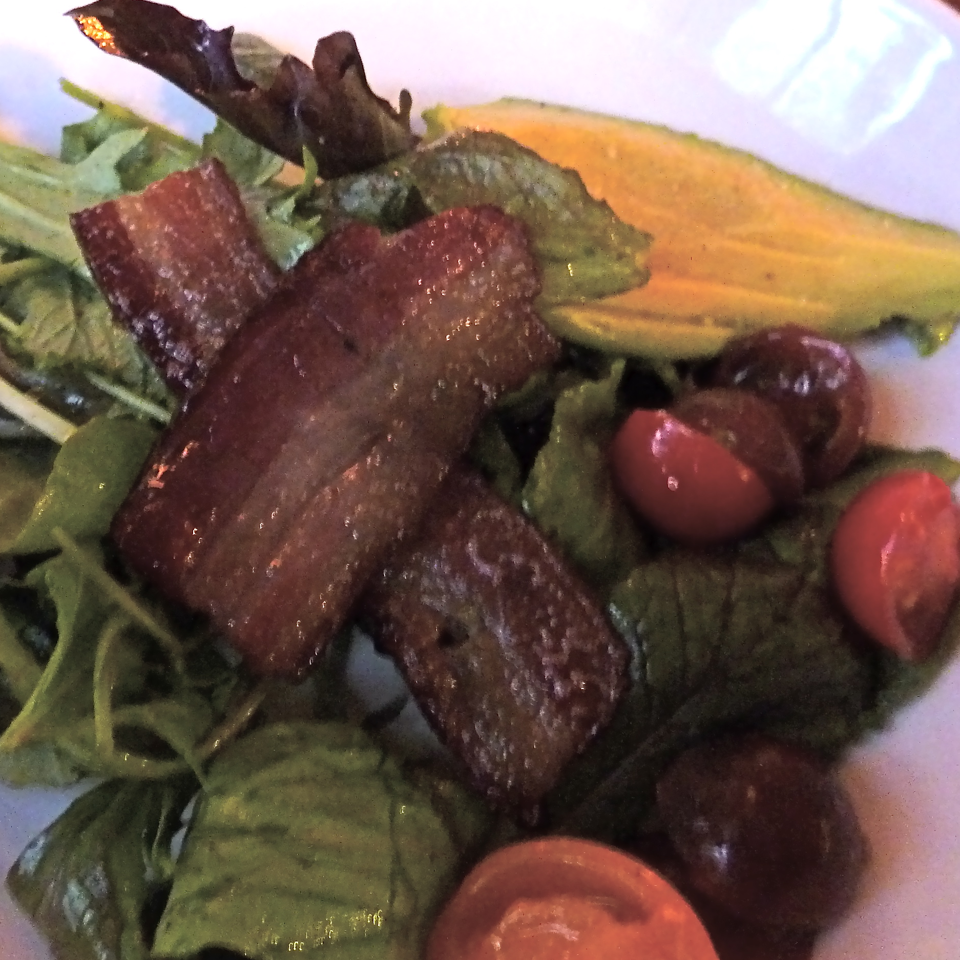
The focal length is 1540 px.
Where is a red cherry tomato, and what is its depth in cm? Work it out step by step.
Location: (901, 560)
Edge pixels: (898, 655), (906, 472)
Size in the image = sqrt((906 - 898)^2 + (655 - 472)^2) = 183 px
True size ≈ 2.6 cm
Depth = focal length * true size / size in the image = 1540 * 2.6 / 183 = 21.9 cm
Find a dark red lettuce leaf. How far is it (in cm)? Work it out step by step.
Location: (256, 107)
Edge pixels: (74, 9), (411, 145)
Size in the image = sqrt((411 - 74)^2 + (145 - 9)^2) = 363 px
True size ≈ 6.2 cm
Depth = focal length * true size / size in the image = 1540 * 6.2 / 363 = 26.3 cm
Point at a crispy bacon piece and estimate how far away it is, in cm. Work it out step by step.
Location: (335, 428)
Edge pixels: (189, 603), (505, 216)
Size in the image = sqrt((505 - 189)^2 + (603 - 216)^2) = 500 px
True size ≈ 7.9 cm
Depth = focal length * true size / size in the image = 1540 * 7.9 / 500 = 24.3 cm
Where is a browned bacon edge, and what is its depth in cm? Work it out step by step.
Location: (447, 568)
Edge pixels: (140, 195), (579, 748)
Size in the image = sqrt((579 - 140)^2 + (748 - 195)^2) = 706 px
True size ≈ 10.9 cm
Depth = focal length * true size / size in the image = 1540 * 10.9 / 706 = 23.8 cm
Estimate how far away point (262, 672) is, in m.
0.236
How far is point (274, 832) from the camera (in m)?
0.216
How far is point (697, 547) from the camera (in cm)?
23.7
